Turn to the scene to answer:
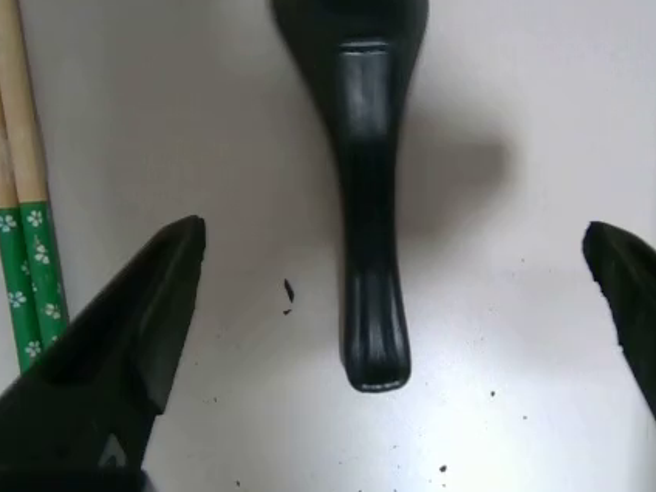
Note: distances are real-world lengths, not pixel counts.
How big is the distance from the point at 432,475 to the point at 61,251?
141mm

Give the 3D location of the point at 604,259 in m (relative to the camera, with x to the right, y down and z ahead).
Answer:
(0.063, 0.003, 0.111)

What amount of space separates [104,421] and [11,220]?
10.0 cm

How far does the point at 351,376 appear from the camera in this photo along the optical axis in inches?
6.22

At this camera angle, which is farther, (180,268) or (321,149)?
(321,149)

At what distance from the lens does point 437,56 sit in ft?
0.48

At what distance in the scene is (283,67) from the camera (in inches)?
5.80

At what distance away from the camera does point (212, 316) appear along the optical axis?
0.531ft

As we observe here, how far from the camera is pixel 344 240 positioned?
15.3 centimetres

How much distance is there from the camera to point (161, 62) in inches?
5.70

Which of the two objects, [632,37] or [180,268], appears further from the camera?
[632,37]

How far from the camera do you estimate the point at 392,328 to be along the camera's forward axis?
154mm

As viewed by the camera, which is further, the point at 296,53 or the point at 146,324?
the point at 296,53

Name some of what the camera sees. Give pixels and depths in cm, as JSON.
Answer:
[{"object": "black spoon", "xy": [372, 201], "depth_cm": 14.7}]

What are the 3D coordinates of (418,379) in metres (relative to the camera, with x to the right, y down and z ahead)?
(0.030, 0.045, 0.166)

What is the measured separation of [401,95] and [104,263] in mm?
102

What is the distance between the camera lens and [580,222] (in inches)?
6.26

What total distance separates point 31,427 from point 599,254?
0.12 metres
